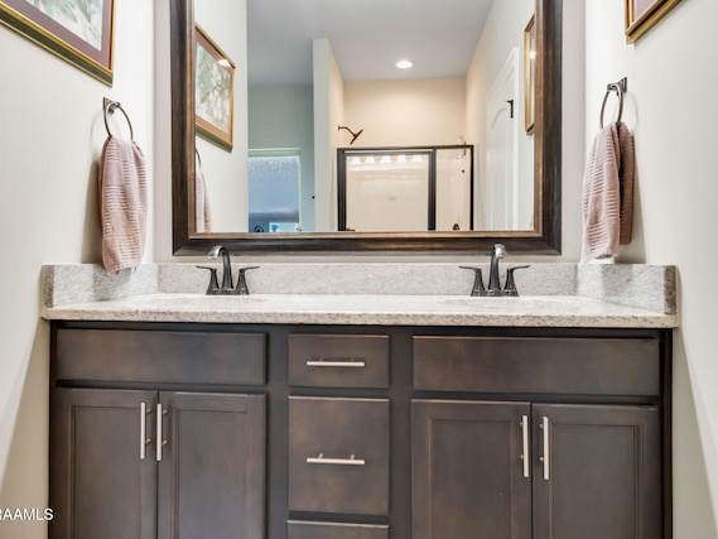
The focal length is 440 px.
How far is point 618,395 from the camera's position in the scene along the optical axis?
1.09 metres

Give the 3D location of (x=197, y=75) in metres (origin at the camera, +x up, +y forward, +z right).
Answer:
(0.76, 1.72, -0.63)

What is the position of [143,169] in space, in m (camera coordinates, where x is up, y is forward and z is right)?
(0.34, 1.49, -0.73)

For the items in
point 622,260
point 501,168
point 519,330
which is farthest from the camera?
point 501,168

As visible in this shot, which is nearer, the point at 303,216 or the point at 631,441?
the point at 631,441

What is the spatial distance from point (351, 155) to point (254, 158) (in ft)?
1.25

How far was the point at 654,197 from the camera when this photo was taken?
3.88 ft

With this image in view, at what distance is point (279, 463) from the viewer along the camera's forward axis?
1149 mm

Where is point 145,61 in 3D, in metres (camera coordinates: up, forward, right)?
(0.78, 1.64, -0.80)

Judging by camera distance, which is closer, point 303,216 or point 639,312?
point 639,312

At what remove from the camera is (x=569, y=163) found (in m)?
1.60

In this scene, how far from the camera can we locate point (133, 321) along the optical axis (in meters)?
1.17

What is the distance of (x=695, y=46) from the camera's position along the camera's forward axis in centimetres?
98

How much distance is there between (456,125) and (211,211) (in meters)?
0.99

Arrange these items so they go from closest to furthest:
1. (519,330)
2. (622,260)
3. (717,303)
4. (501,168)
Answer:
1. (717,303)
2. (519,330)
3. (622,260)
4. (501,168)

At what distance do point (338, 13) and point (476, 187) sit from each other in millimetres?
834

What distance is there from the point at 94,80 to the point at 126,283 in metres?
0.65

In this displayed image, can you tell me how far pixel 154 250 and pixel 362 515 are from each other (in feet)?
4.02

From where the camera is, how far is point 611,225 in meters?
1.25

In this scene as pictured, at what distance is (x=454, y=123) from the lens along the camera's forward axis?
5.47 feet

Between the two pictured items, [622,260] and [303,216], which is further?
[303,216]

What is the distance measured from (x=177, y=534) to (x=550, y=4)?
6.72 ft

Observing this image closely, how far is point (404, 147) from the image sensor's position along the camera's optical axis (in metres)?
1.68
